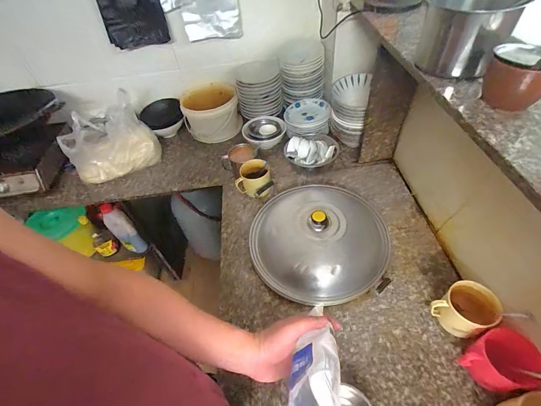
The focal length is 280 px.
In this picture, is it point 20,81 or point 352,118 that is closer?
point 352,118

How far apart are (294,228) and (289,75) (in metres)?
0.642

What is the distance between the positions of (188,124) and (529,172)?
1.099 m

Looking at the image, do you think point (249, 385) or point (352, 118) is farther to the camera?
point (352, 118)

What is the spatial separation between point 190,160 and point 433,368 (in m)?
1.020

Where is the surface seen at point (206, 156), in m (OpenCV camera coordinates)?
(-0.271, -0.195, 1.187)

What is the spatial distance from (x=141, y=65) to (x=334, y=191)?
38.07 inches

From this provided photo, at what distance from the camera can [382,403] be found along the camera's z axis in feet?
1.873

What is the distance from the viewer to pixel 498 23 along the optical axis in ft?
1.453

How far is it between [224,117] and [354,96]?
1.689 feet

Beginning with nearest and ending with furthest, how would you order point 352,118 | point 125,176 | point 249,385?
point 249,385 < point 352,118 < point 125,176

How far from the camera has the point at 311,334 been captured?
1.408 feet

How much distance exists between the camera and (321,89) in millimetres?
1132

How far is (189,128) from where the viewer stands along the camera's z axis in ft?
3.895

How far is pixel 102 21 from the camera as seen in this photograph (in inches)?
40.79

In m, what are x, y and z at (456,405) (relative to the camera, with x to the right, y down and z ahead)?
(0.369, 0.401, 0.557)

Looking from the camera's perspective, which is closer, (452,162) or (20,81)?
(452,162)

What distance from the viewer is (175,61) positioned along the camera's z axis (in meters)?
1.190

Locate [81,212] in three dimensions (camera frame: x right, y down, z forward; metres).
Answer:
(-0.774, 0.038, 1.153)

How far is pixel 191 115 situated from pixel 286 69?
415mm

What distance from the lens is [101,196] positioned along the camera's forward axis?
1.078 metres

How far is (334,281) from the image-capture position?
0.700m

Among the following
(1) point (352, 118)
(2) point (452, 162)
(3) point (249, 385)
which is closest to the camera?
(3) point (249, 385)
